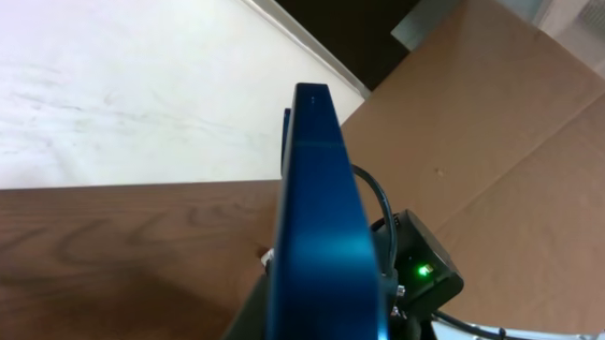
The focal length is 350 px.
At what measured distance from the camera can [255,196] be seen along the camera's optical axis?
2.971 feet

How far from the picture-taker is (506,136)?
0.866 meters

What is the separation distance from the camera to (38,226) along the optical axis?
41.8 cm

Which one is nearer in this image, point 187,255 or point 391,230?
point 391,230

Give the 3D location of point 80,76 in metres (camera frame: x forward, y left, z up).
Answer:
(0.375, 0.243, 0.102)

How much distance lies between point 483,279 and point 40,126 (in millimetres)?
951

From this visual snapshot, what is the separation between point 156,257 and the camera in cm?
52.0

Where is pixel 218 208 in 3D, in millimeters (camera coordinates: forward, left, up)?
(742, 179, -82)

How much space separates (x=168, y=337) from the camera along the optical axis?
0.439 metres

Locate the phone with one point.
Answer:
(321, 223)

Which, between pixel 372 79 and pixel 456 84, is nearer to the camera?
pixel 456 84

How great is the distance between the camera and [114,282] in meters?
0.438

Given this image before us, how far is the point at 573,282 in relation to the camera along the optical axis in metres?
0.792

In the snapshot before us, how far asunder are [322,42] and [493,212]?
1.938ft

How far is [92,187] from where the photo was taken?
52.9 cm

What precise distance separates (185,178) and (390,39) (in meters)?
0.701

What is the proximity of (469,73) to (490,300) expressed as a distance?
0.580 meters

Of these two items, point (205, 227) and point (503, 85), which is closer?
point (205, 227)
